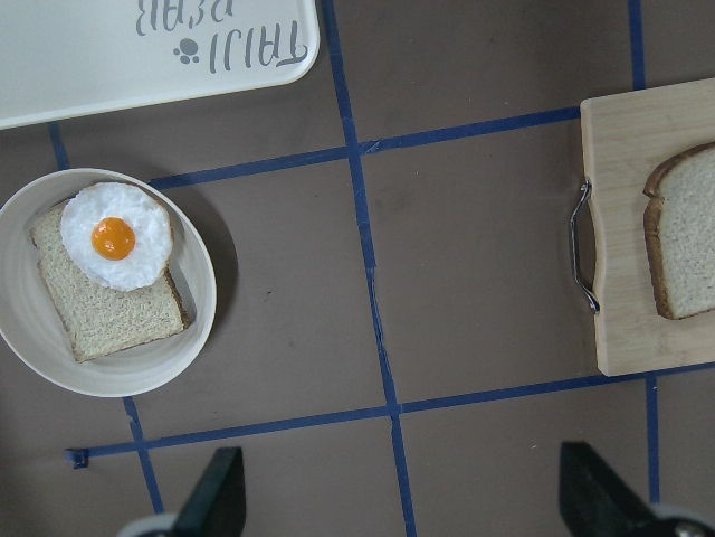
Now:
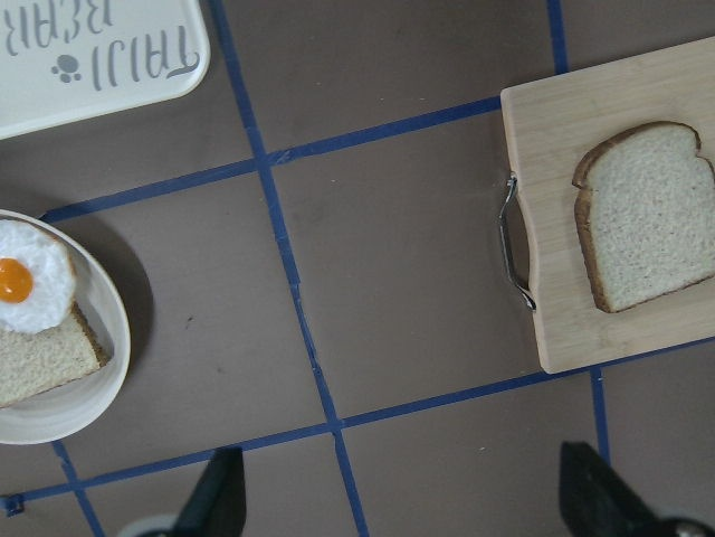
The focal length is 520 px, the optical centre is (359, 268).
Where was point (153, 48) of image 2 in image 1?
[267, 39]
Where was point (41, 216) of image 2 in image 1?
[148, 183]
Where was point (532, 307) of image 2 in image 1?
[595, 308]
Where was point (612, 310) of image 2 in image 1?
[675, 317]
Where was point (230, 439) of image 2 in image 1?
[293, 413]
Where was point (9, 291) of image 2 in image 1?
[112, 248]
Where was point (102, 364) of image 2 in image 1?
[185, 326]
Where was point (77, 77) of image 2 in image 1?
[195, 60]
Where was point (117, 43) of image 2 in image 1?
[236, 31]
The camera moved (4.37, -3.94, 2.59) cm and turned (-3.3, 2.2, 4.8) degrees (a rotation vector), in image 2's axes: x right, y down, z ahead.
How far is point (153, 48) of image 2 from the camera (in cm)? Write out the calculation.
Same point in image 1: (267, 39)
Lens distortion: small
Corrected for the turn = (267, 39) rotated by (3.3, -2.2, -4.8) degrees = (223, 10)
Parallax in x = 223 - 153 = 70 px
Pixels from centre = 223 - 359 = -136 px
Depth = (focal length * move right - pixels from centre * move ahead) / parallax = (520 * 4.37 - (-136) * 2.59) / 70 = (2272.4 - (-352.24)) / 70 = 2624.64 / 70 = 37.5 cm
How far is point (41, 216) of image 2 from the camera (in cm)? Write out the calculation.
Same point in image 1: (148, 183)
Lens distortion: small
Corrected for the turn = (148, 183) rotated by (3.3, -2.2, -4.8) degrees = (114, 170)
Parallax in x = 114 - 41 = 73 px
Pixels from centre = 114 - 359 = -245 px
Depth = (focal length * move right - pixels from centre * move ahead) / parallax = (520 * 4.37 - (-245) * 2.59) / 73 = (2272.4 - (-634.55)) / 73 = 2906.95 / 73 = 39.8 cm
